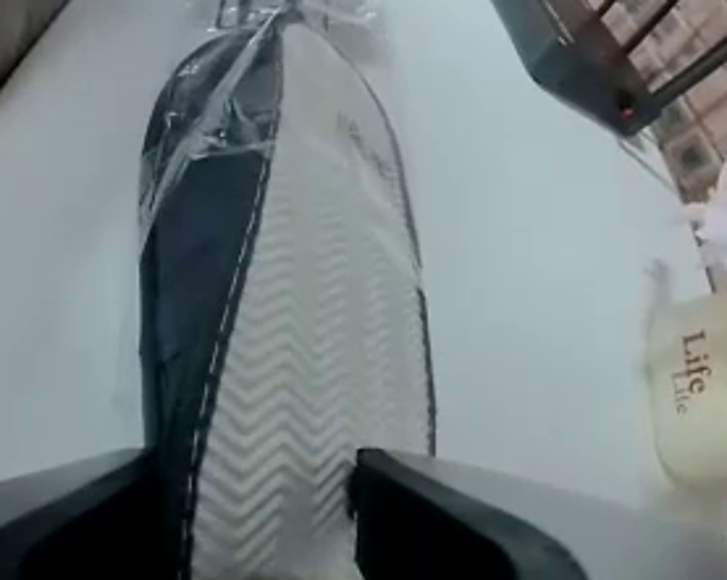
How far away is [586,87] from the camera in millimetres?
348

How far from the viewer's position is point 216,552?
8.2cm

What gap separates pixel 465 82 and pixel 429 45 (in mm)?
41

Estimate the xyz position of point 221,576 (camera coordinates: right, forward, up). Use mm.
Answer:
(-30, 82, -70)

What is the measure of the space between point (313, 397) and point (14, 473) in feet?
0.329

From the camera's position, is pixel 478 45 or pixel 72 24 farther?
pixel 478 45

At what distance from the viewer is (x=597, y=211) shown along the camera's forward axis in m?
0.306

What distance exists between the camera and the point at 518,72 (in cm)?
33.9

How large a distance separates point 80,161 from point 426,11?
0.316 m

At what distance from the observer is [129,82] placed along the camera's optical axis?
0.503 feet

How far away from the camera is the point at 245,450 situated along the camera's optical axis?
9.2cm

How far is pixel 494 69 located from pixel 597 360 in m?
0.242

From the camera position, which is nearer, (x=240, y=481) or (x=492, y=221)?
(x=240, y=481)

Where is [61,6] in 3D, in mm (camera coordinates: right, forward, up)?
(-160, 145, 159)

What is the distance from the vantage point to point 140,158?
5.70 inches

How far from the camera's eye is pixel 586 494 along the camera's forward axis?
8.10 inches

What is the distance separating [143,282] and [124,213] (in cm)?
3.1

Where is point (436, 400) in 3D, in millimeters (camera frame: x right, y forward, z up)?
(33, 178, -48)

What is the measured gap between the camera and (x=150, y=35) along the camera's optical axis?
0.550 feet

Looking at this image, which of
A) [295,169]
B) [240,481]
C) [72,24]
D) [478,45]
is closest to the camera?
[240,481]

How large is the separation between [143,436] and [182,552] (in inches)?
1.96

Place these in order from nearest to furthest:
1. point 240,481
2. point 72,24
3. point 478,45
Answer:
point 240,481, point 72,24, point 478,45

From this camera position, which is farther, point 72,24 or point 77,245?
point 72,24
